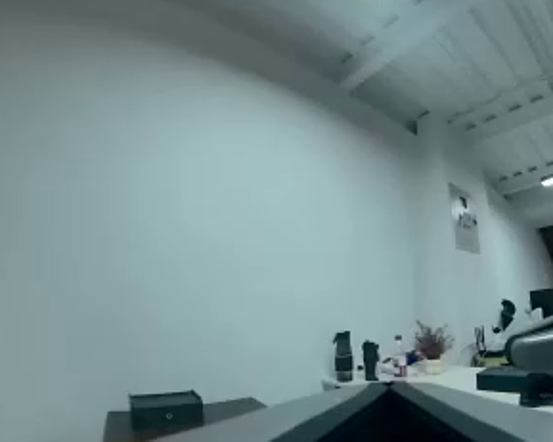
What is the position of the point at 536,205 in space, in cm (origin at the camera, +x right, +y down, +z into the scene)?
(381.9, -32.7, 316.9)

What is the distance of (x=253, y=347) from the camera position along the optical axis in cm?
127.3

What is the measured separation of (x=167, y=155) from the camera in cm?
131.7

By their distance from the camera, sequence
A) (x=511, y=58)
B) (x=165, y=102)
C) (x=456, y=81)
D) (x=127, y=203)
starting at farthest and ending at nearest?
(x=456, y=81)
(x=511, y=58)
(x=165, y=102)
(x=127, y=203)

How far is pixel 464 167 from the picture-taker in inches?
94.10

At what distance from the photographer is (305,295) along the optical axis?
1.47m

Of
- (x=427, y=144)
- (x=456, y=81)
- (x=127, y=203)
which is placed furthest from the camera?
(x=427, y=144)

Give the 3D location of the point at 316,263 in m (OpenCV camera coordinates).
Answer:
(0.211, 0.228, 1.556)

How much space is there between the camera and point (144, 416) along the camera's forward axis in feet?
2.74

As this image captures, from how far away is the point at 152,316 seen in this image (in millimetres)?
1122

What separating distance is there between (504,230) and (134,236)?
417.6cm

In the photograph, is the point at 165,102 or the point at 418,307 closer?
the point at 165,102

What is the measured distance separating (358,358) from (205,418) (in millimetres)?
938

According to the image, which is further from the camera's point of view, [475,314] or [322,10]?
[475,314]

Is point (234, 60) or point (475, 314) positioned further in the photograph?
point (475, 314)

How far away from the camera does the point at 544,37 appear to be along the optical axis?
1318 mm

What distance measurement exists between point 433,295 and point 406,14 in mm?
1994

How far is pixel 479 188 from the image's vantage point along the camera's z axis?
2495 mm

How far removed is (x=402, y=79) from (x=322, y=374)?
221.5 centimetres

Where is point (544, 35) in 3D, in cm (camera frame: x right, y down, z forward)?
(176.4, -144.5, 130.3)

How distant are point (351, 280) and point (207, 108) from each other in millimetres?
1215

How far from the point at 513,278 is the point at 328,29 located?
12.399ft

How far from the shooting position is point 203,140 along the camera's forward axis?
1419mm
